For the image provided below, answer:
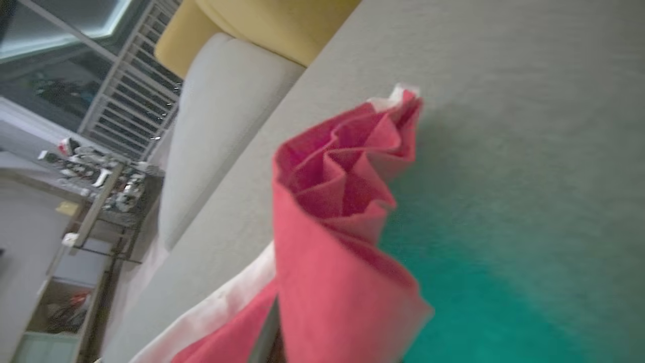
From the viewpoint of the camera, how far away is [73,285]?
1.98 m

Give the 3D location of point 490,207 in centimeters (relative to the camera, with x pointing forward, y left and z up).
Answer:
(10.7, -7.2, -0.2)

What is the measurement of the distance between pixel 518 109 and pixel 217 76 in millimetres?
974

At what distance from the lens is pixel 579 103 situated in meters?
0.10

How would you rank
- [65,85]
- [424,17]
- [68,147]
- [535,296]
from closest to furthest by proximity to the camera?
[535,296] → [424,17] → [68,147] → [65,85]

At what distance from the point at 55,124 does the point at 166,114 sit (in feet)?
4.23

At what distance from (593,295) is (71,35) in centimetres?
438.2

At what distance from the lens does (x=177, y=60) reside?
89.42 inches

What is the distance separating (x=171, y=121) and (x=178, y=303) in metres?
4.01

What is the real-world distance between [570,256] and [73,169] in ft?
10.70

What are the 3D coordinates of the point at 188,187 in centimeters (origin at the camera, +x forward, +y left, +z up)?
(57.7, 31.4, 3.4)

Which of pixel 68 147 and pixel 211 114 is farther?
pixel 68 147

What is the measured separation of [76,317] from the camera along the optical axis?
1902mm

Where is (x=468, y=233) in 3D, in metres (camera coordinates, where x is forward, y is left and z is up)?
(0.109, -0.064, -0.014)

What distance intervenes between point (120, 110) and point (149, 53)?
843mm

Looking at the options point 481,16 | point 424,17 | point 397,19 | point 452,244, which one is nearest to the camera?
point 452,244

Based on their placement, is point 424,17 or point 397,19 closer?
point 424,17

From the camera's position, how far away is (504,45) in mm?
133

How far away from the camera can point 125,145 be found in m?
3.47

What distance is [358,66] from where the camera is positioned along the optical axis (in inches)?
8.90

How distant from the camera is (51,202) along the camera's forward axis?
104.86 inches

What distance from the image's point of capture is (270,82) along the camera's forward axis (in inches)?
20.29

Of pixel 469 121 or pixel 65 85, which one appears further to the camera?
pixel 65 85
